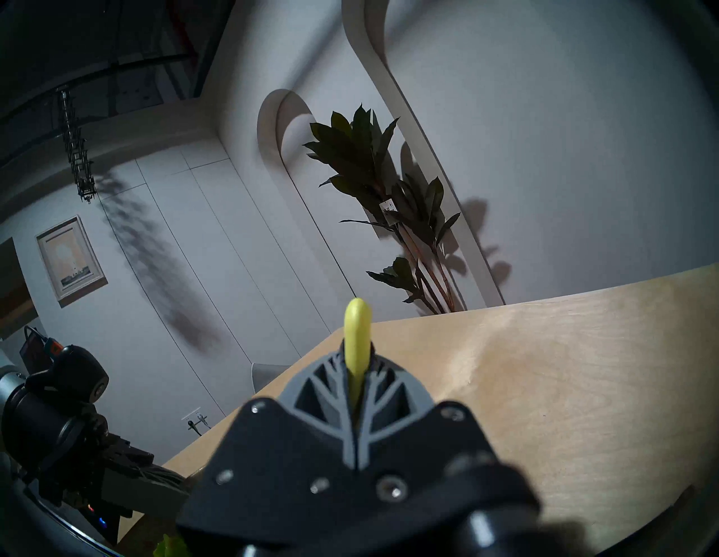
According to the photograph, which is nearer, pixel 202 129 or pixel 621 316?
pixel 621 316

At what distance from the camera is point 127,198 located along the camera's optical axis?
1934mm

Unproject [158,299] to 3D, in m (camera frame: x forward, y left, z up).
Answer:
(1.967, 1.521, -0.174)

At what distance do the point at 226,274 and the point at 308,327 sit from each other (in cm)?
89.3

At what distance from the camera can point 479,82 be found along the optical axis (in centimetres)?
114.3

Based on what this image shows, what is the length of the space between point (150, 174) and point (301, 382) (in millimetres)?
2773

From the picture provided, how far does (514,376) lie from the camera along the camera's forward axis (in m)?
0.249

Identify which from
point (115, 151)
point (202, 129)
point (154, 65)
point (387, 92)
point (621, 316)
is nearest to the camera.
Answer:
point (621, 316)

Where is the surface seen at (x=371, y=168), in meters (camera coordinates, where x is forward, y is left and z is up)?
(1.351, -0.079, 0.548)

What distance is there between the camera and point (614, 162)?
0.907m

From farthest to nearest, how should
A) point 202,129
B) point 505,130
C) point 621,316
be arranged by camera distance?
1. point 202,129
2. point 505,130
3. point 621,316

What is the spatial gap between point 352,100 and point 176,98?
10.368 ft

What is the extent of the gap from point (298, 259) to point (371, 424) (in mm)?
2551

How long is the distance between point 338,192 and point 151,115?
6.315ft

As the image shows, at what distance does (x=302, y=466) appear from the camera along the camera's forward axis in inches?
2.34

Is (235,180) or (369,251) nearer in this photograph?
(369,251)

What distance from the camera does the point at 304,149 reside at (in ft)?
6.977

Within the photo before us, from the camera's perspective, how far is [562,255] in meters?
1.232

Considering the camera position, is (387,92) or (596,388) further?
(387,92)

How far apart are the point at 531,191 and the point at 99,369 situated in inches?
60.72

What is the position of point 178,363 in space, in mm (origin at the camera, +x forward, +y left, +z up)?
(1959, 1361, -659)

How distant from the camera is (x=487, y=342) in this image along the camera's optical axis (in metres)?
0.326

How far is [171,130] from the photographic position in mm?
2217
